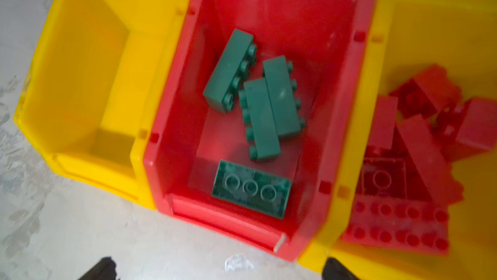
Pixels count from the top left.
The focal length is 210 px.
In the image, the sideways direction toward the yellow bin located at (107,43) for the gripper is left.
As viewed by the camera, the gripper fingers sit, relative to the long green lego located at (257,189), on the left.
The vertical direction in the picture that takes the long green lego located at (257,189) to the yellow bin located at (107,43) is up.
